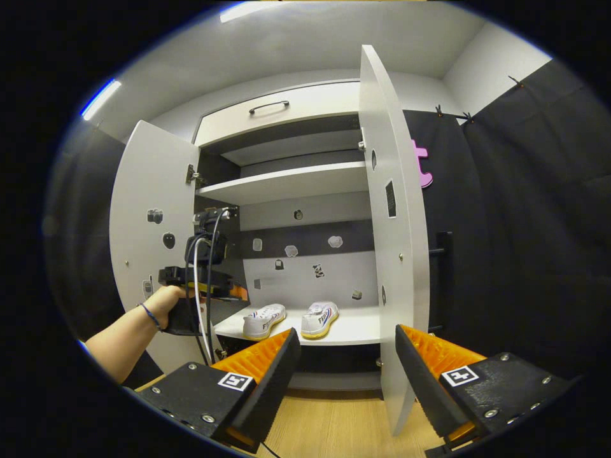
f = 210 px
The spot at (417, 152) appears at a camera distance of 72 cm.
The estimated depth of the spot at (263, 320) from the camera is 46 cm.
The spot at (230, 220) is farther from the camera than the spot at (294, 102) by 26 cm.
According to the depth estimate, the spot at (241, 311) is 68 cm from the camera.
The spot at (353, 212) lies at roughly 71 cm from the camera.
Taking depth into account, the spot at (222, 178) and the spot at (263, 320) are 54 cm apart.
